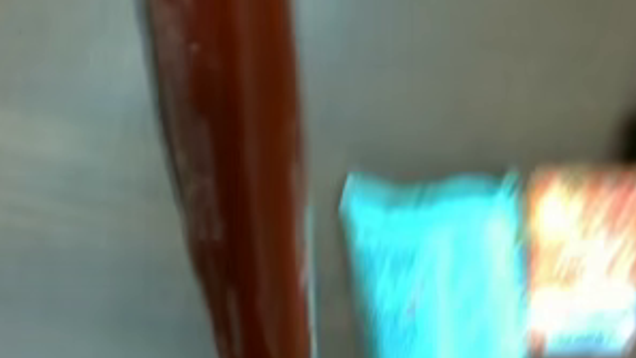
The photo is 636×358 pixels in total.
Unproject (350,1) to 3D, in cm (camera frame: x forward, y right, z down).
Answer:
(30.2, 1.4, -7.8)

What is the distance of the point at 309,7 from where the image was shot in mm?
299

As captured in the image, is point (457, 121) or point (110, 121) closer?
point (110, 121)

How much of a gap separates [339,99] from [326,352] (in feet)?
0.374

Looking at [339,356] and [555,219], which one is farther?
[339,356]

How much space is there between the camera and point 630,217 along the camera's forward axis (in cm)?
29.9

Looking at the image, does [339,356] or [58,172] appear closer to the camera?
[58,172]

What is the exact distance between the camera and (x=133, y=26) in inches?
11.37

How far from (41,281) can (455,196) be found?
181 mm

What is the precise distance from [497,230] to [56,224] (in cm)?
18.7

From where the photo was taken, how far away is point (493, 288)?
11.86 inches

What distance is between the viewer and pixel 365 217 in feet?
0.970

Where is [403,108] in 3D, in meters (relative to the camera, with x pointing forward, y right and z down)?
(0.312, 0.038, -0.032)

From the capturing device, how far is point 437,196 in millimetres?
300

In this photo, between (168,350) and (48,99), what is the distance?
0.395ft

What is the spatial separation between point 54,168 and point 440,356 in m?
0.182

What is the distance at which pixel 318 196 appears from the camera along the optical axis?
0.310 m

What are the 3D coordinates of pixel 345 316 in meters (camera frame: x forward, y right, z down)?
(0.319, 0.012, 0.061)

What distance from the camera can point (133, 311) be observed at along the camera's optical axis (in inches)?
11.94

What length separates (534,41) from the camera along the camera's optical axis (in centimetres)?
31.8

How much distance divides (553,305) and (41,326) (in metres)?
0.220
